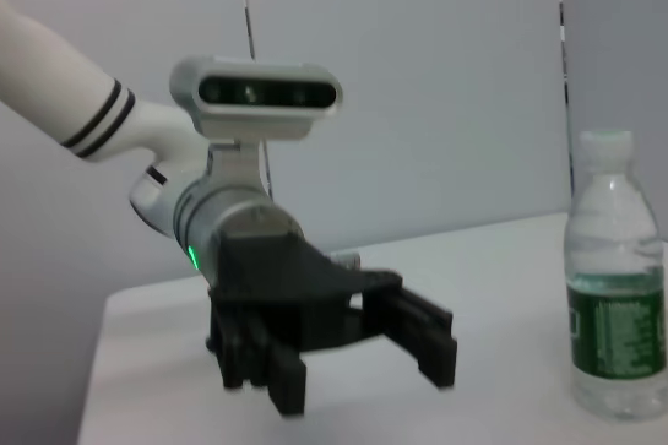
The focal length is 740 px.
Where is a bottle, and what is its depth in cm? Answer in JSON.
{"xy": [613, 242], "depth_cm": 45.1}
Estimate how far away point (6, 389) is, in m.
0.843
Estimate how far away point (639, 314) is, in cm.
45.0
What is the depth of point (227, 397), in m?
0.549
